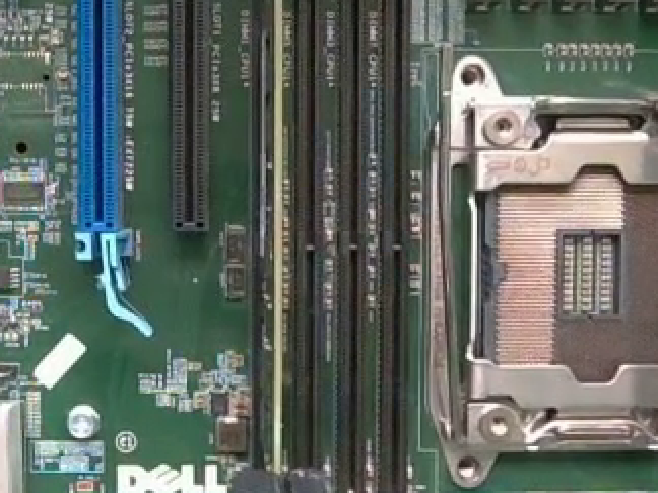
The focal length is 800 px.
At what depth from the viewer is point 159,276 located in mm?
188

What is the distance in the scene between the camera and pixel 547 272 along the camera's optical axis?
0.198 m

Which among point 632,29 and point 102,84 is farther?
point 632,29

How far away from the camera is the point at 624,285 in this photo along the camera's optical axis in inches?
7.92

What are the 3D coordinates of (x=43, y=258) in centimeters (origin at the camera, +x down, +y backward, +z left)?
(0.3, -18.4, 6.8)

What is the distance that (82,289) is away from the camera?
0.186 metres

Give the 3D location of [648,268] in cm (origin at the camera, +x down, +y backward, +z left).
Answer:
(0.5, -20.2, -7.6)

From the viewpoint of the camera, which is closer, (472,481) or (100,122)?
(100,122)

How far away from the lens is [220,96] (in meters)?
0.188

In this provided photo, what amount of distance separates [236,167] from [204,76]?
2.3 cm

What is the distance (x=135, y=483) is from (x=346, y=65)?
4.42 inches

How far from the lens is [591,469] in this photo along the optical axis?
0.675ft

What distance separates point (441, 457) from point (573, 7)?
113mm

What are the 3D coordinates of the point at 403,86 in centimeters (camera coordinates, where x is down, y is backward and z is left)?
(-3.8, -19.1, -1.7)

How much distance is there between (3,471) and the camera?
0.586 feet

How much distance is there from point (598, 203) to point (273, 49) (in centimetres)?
8.5

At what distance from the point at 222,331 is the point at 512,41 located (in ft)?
0.323

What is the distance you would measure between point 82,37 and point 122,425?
9.2 cm

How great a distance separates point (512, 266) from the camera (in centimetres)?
19.7

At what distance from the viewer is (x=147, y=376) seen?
0.189 metres

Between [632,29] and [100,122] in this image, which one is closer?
[100,122]
